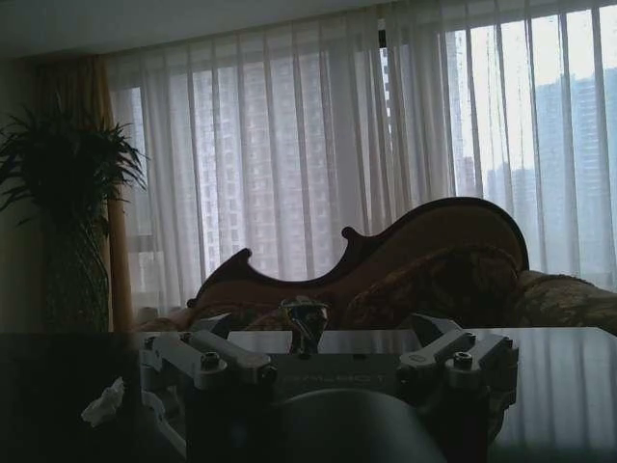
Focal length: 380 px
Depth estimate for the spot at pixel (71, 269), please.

205.1 cm

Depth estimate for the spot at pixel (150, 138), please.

273.5 cm

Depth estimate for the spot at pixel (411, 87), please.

240.6 cm

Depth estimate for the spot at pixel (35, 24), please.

213.7 cm

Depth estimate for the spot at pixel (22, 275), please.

257.3 cm

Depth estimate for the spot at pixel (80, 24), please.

218.0 cm

